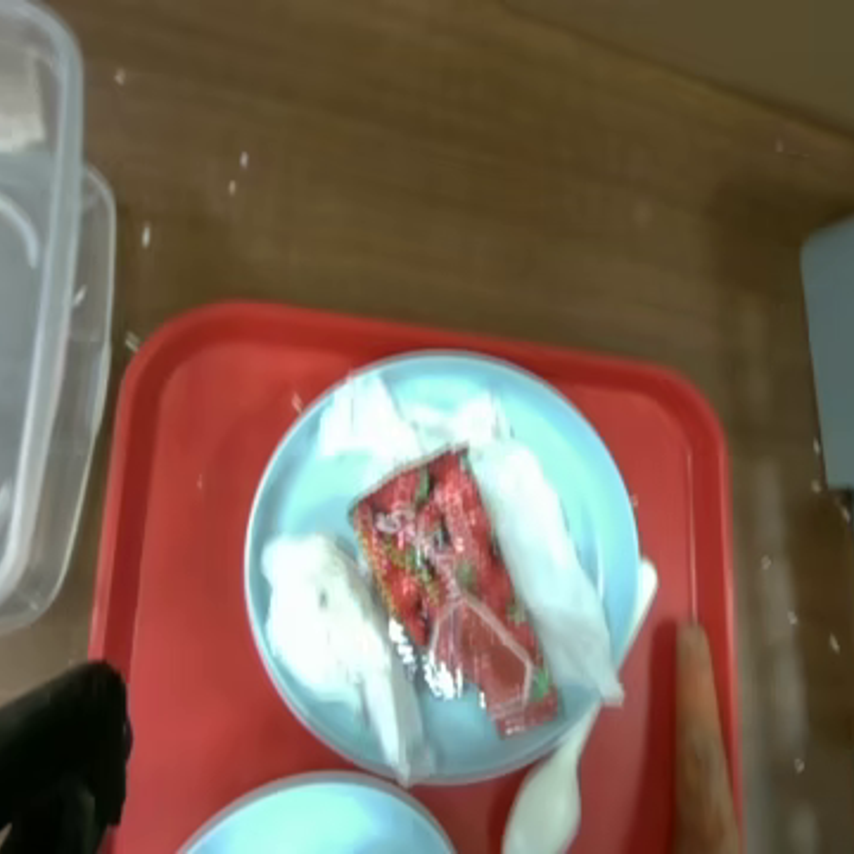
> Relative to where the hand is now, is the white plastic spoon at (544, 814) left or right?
Confirmed: right.
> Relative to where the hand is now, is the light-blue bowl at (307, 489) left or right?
Confirmed: left.
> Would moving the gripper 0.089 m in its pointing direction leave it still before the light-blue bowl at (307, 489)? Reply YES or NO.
YES
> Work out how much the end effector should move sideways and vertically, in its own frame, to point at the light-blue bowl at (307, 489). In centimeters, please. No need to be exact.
The in-plane displacement from the gripper axis to the light-blue bowl at (307, 489) amounts to 8 cm left and 9 cm down.
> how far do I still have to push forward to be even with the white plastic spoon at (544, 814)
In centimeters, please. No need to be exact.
Roughly 16 cm ahead of the tips.
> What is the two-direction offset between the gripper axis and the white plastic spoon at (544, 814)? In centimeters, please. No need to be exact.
The gripper should go 2 cm right and 24 cm down.
